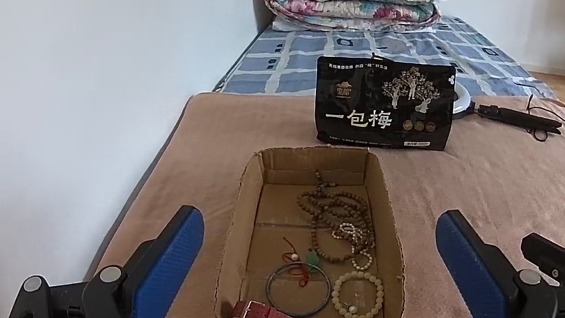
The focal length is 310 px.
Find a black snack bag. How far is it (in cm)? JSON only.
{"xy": [386, 110], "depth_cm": 51.5}
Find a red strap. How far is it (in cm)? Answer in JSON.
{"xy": [265, 316], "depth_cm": 23.1}
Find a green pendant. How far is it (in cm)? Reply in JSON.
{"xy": [312, 257], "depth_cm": 34.4}
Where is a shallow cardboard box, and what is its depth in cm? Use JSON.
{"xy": [235, 236], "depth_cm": 32.4}
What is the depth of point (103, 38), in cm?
35.9
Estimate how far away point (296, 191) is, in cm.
44.3
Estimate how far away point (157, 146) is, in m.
0.527
